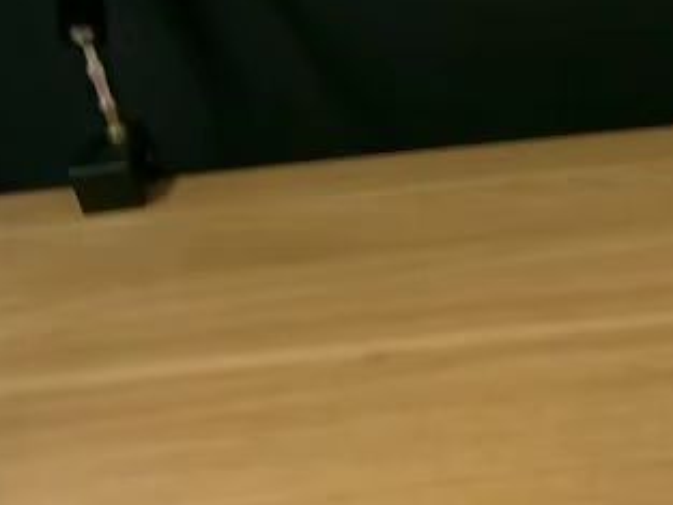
Q1. Distance from camera: which is greater, point (583,415) or point (256,76)?
A1. I think point (256,76).

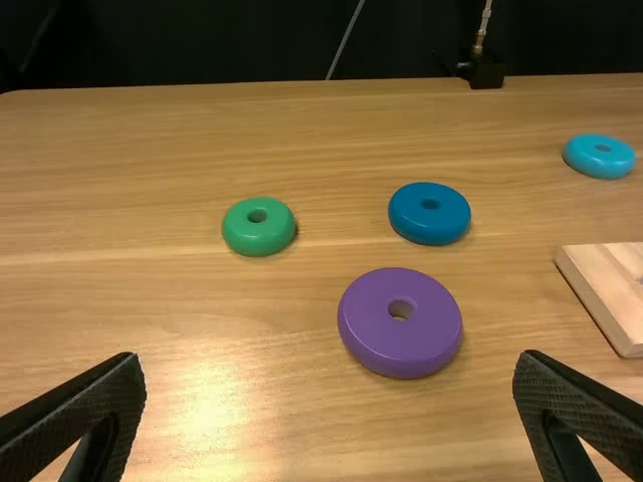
Q2. Distance from camera: which is greater, point (469,48) or point (302,296)?
A2. I think point (469,48).

